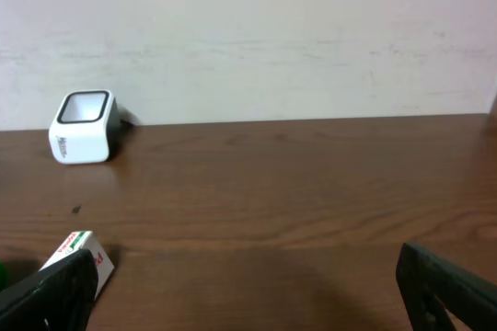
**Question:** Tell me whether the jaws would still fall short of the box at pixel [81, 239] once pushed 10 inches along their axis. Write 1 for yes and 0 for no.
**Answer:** 0

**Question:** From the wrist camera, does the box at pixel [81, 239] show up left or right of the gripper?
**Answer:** left

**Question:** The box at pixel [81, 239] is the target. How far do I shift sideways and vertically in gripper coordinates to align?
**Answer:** left 5.6 inches / down 3.9 inches

